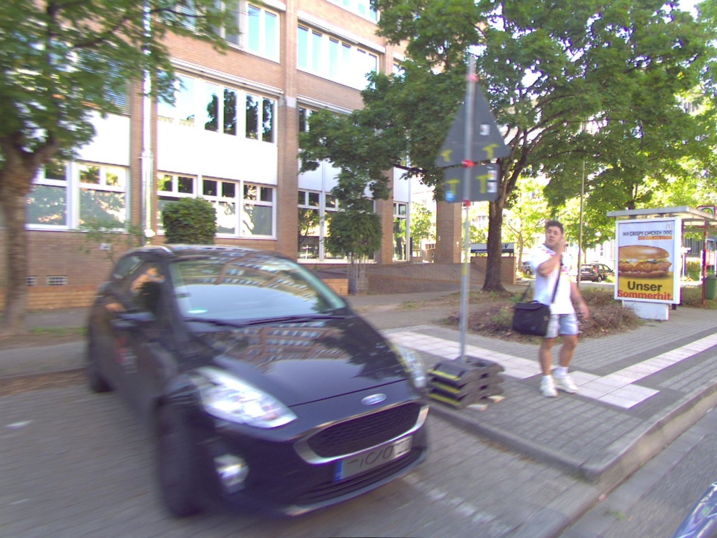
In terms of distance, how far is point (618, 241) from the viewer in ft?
34.3

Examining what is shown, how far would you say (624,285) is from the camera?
10.6 metres

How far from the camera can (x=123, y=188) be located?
15025 millimetres

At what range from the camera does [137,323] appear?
9.73 feet

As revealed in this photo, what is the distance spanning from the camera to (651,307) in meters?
10.1

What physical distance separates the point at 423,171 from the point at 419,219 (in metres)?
46.8

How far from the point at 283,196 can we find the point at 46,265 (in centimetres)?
825

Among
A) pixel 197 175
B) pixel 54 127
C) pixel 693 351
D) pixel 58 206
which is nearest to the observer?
pixel 54 127

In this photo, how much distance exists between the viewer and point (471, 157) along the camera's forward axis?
4126 millimetres

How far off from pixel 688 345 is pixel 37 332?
9.96m

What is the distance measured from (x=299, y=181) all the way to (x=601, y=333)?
1400 cm

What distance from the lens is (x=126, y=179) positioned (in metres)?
15.1

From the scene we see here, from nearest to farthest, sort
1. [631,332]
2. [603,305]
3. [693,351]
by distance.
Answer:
[693,351] < [631,332] < [603,305]

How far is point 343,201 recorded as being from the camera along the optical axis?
13.3 metres

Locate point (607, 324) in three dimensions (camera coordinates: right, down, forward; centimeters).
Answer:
(482, 103, 850)

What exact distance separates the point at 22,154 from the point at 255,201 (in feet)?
37.9

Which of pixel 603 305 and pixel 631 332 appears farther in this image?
pixel 603 305

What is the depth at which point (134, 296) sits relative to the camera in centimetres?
364

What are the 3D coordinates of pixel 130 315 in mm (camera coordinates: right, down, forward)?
(-1461, 287, 2888)

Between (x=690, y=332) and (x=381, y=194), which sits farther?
(x=381, y=194)

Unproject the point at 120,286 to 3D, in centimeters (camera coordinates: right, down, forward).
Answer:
(-214, 15, 406)

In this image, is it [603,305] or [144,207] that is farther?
[144,207]

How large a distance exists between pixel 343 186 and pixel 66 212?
8.65 m
